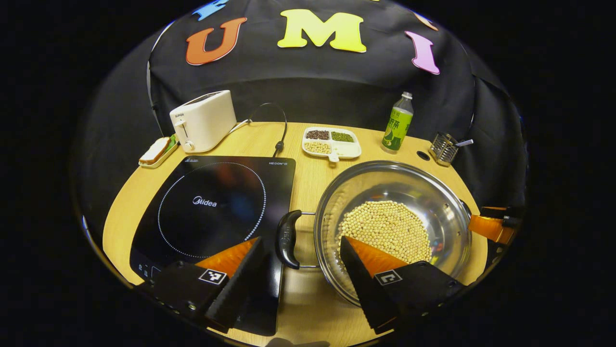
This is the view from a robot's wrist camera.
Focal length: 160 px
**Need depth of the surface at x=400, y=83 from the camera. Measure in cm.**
42.8 cm

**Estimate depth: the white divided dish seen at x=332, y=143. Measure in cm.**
38.3 cm

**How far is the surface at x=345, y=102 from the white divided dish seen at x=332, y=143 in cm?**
28.0 cm

